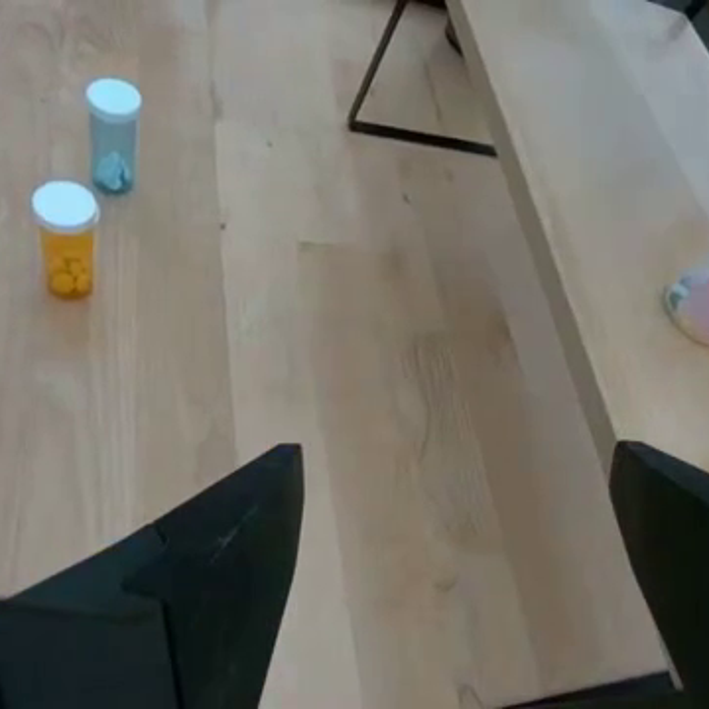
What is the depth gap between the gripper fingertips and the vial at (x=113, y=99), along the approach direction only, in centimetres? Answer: 25.6 centimetres.
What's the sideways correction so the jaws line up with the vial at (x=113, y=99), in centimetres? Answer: Left by 15.7 centimetres.
